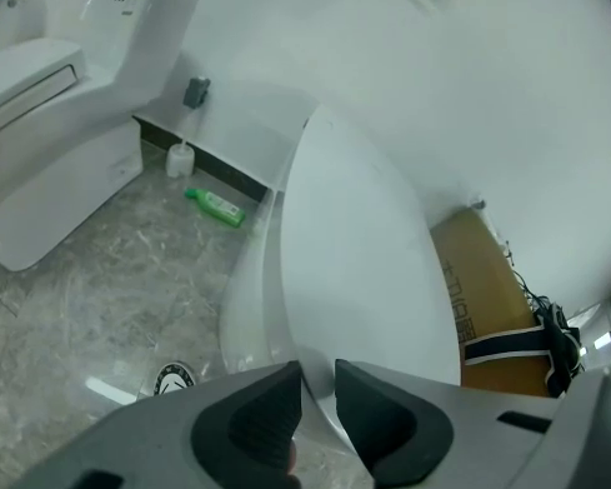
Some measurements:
Straight-line distance, the surface at column 394, row 200 to the surface at column 188, row 241: 59.4 centimeters.
The distance from the camera to the surface at column 389, row 284 comes out to 18.5 centimeters.
Along the camera's viewing axis, the surface at column 326, row 165 is 22.8 centimeters out.
When the surface at column 394, row 200 and the surface at column 470, row 191 are compared by camera distance, the farther is the surface at column 470, row 191.
The distance between the lens and the surface at column 188, row 241 is 56.2 centimeters.
The surface at column 151, row 226 lies at roughly 51.6 centimeters from the camera.
From the viewpoint of this photo, the surface at column 151, row 380 is 30.2 centimeters away.
